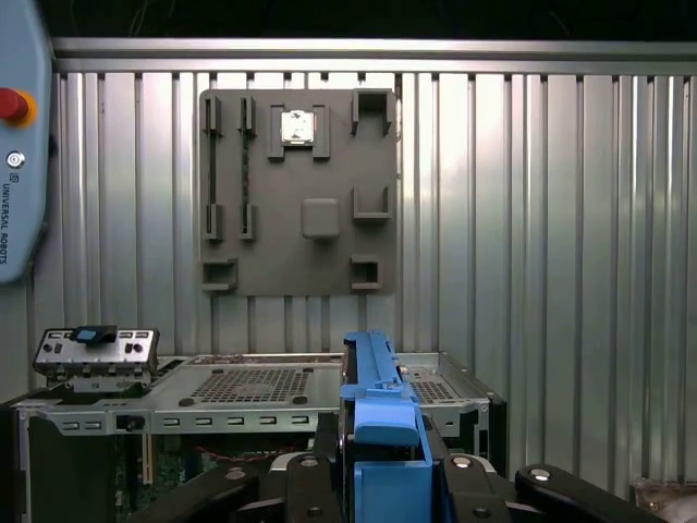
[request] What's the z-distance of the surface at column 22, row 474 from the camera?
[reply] 29.5 cm
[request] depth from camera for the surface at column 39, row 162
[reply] 42.4 cm
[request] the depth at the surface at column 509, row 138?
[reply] 46.9 cm
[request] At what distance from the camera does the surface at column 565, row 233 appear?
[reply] 47.1 cm
